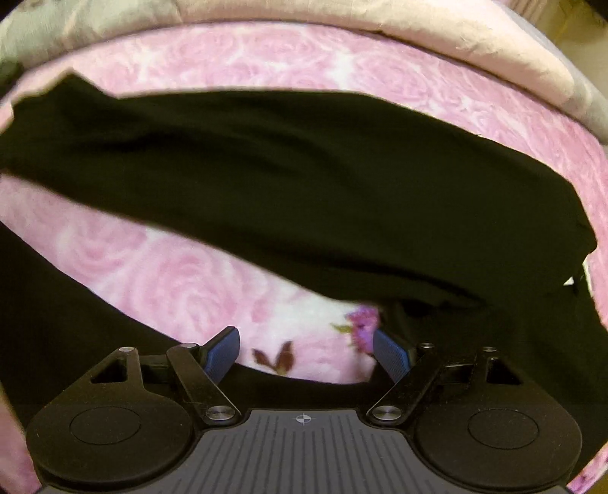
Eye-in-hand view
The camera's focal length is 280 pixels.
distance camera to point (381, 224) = 8.0 inches
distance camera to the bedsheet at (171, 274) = 7.3 inches
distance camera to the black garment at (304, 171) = 8.4 inches
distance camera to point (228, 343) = 4.5 inches
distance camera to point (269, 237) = 7.6 inches
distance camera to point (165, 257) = 7.5 inches
